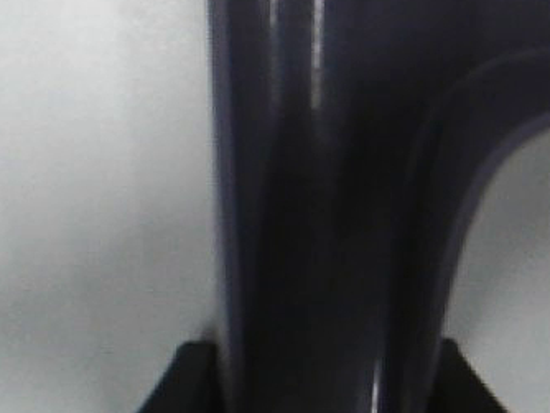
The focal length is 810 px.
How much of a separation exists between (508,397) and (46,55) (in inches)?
3.40

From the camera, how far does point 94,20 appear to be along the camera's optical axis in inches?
4.17

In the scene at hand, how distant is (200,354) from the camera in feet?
0.366

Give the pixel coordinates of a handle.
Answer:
(320, 259)

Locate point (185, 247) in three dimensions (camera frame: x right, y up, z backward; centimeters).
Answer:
(-1.3, -0.6, -11.8)

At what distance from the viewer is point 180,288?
0.396 feet

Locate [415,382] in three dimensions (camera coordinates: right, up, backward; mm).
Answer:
(18, -23, -105)

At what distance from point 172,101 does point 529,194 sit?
52 millimetres

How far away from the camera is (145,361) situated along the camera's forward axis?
4.97 inches

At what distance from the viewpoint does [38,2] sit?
10.5cm

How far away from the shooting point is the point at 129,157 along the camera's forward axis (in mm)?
113

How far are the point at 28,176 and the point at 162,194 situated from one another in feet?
0.060

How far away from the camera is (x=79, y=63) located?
108 mm

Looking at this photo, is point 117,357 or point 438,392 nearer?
point 438,392

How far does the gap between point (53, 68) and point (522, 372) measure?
0.084 metres

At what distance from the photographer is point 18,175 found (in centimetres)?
11.4
